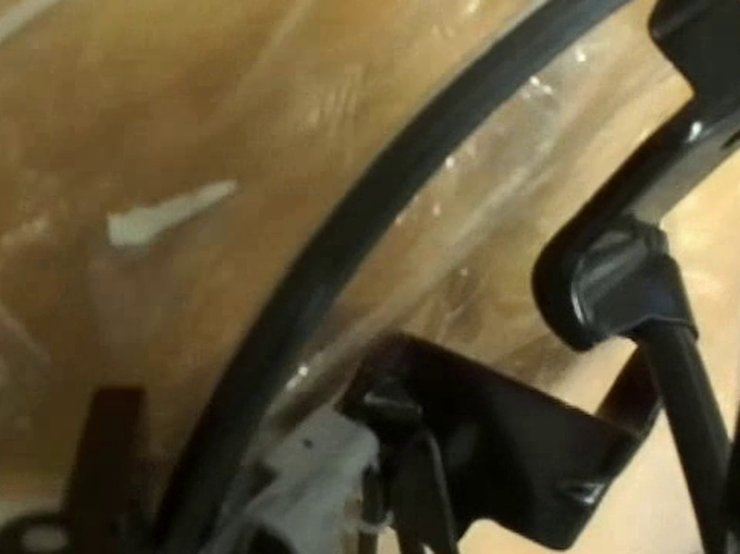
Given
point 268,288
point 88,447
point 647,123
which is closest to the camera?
point 88,447

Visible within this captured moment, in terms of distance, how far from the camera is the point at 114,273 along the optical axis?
153mm

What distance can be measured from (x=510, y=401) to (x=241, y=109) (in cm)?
7.4

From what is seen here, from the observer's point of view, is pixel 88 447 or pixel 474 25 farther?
pixel 474 25

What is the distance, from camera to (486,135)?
197mm

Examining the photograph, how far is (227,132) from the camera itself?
15.6cm

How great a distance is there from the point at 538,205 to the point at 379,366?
46 mm

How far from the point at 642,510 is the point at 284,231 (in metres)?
0.194

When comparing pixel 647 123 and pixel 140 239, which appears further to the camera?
pixel 647 123

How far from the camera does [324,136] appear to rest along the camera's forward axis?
0.171 m

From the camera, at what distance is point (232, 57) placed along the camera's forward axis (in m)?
0.151

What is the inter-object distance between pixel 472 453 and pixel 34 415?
81mm

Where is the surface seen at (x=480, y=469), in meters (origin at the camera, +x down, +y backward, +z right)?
(0.034, -0.201, 0.019)

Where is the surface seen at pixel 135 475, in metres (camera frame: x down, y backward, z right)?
(0.024, -0.132, -0.028)

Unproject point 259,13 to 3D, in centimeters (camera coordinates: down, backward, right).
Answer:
(-3.5, -15.1, -1.5)

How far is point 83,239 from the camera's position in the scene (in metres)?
0.146

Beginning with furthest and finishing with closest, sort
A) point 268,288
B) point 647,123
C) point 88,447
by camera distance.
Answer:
point 647,123 > point 268,288 > point 88,447

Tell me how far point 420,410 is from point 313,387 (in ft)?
0.065

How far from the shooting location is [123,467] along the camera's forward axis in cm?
12.9

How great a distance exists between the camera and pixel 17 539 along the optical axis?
0.358ft

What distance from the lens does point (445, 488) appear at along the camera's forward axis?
0.641 ft
